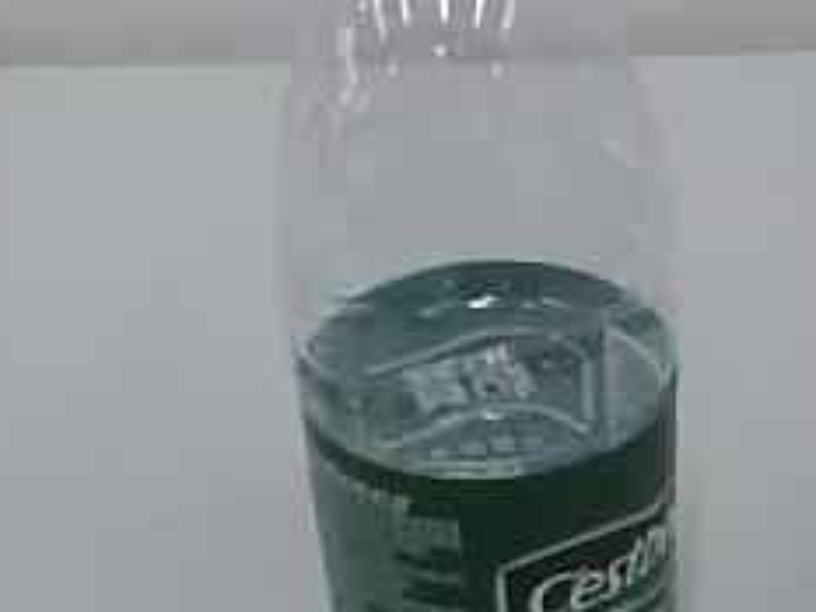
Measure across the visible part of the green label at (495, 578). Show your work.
Actual size ≈ 5.4 cm
Edge pixels: (332, 593), (674, 563)
Size in the image = √((674 - 332)² + (593 - 563)²) = 343 px
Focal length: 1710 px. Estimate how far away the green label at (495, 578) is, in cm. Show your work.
Depth = focal length × actual size / size in the image = 1710 × 5.4 / 343 = 26.9 cm
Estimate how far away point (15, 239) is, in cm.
46.9
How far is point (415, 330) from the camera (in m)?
0.237
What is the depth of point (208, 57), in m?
0.547
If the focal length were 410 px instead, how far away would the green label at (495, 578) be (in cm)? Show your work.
Depth = focal length × actual size / size in the image = 410 × 5.4 / 343 = 6.5 cm
